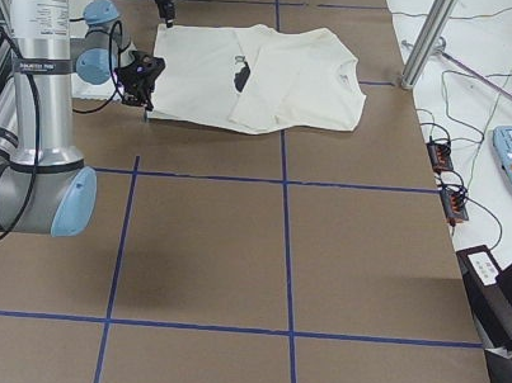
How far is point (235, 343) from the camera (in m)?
1.00
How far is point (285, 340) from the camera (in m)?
1.00
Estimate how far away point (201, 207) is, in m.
1.19
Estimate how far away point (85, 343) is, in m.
1.00
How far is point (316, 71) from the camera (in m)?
1.47
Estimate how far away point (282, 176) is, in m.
1.25
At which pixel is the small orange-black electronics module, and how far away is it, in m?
(440, 155), 1.382 m
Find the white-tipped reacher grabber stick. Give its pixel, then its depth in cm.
(441, 46), 169.6 cm
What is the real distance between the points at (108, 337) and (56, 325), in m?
0.12
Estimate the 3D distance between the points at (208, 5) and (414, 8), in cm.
84.2
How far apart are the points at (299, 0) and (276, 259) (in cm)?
106.2
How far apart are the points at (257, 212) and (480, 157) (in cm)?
76.0
